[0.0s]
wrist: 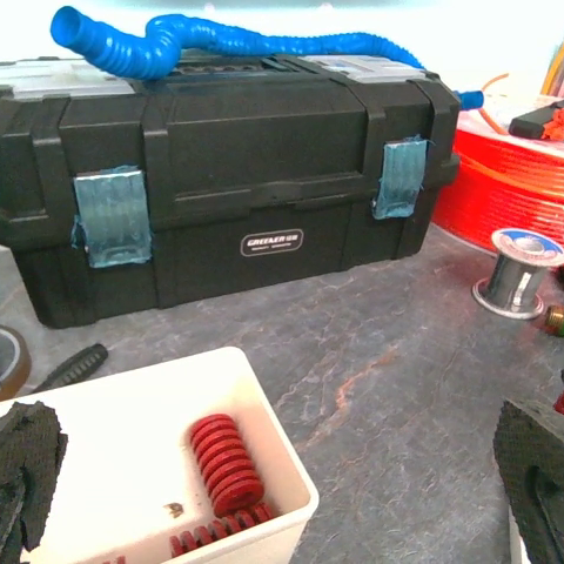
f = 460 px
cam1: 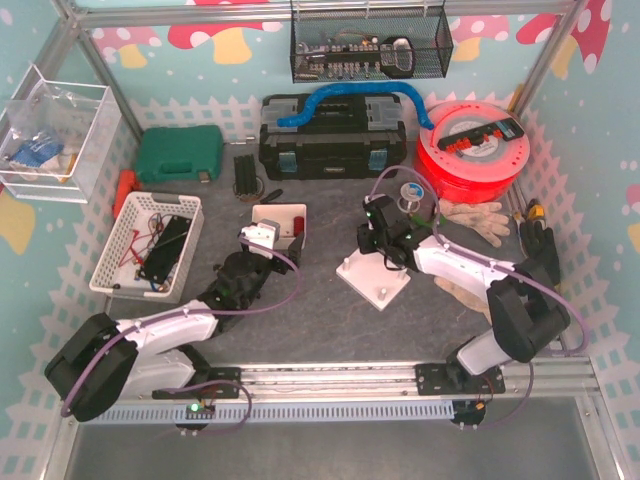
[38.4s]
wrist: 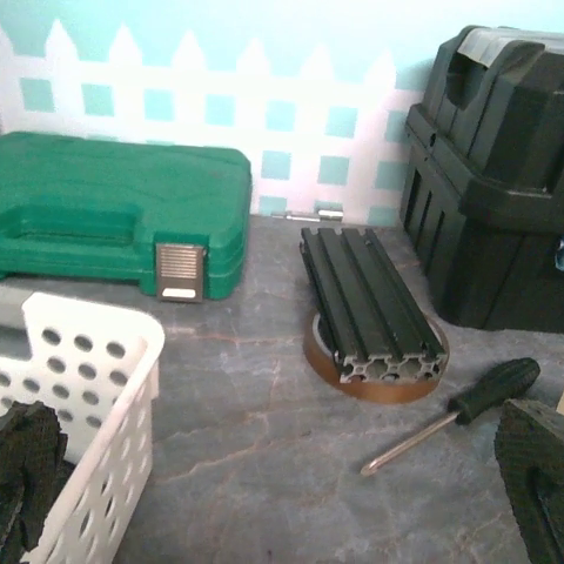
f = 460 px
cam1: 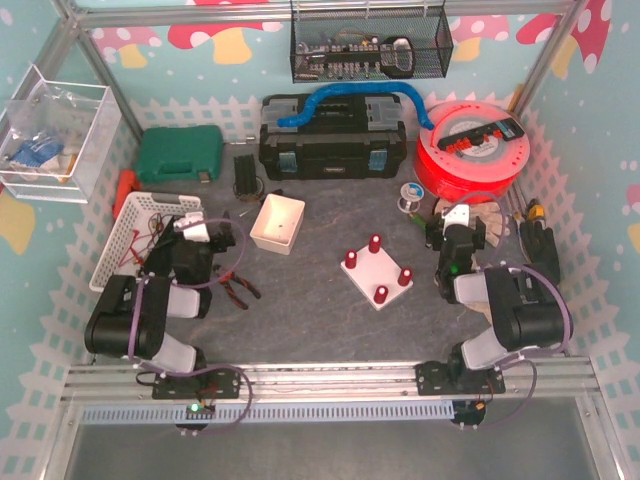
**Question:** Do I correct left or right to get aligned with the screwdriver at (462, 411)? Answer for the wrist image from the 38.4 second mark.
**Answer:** Right.

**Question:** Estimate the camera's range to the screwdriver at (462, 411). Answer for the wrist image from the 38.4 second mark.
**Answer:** Around 10.2 inches.

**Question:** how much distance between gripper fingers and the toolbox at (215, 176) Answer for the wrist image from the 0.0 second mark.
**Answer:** Around 11.4 inches.

